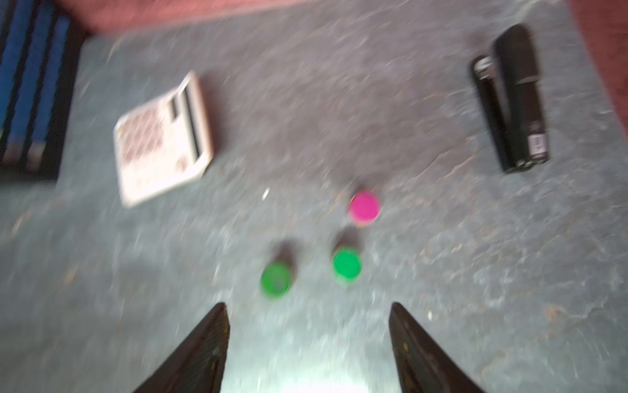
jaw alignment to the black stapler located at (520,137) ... 23cm to the right / 3cm up.
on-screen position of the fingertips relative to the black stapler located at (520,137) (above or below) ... Below.
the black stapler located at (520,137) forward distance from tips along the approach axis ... 18cm.
